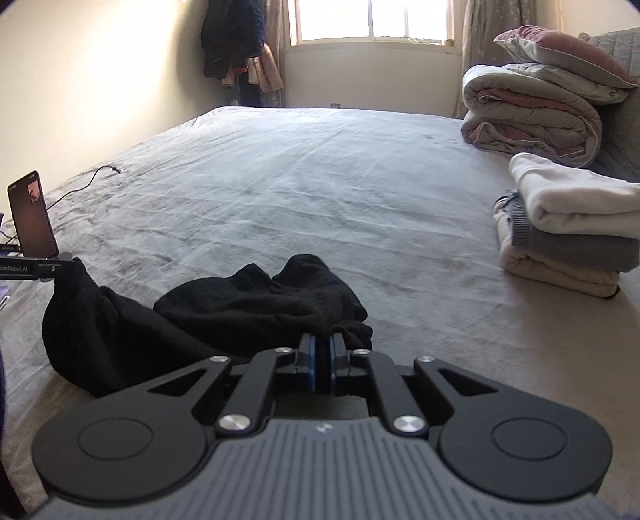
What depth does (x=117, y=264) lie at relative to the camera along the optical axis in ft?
1.25

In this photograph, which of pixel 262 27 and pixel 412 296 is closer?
pixel 412 296

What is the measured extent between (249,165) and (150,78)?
1.85 meters

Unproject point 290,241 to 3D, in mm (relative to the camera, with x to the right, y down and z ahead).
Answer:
(-45, -34, 412)

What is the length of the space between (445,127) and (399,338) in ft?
3.49

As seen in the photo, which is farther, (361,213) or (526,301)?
(361,213)

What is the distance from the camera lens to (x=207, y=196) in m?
0.56

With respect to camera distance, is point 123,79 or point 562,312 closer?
point 562,312

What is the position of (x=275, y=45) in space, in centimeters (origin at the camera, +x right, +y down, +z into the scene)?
(-42.2, -195.9, 209.8)

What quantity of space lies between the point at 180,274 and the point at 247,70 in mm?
2488

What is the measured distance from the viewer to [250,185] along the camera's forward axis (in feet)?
1.93

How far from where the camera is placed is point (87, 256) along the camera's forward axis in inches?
16.03

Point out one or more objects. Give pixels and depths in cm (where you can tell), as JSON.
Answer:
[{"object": "pink pillow", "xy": [565, 53]}, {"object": "grey bed sheet", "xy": [300, 180], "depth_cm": 58.6}, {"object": "black garment", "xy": [208, 316]}, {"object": "smartphone", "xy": [32, 216]}, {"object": "cable", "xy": [86, 187]}]

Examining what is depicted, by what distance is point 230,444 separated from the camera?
0.166ft

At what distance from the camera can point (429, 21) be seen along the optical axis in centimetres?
173.1

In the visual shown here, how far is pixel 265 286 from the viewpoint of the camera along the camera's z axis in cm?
23.4

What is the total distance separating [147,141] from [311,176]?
114.0 centimetres

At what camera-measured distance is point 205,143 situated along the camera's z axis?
3.181ft
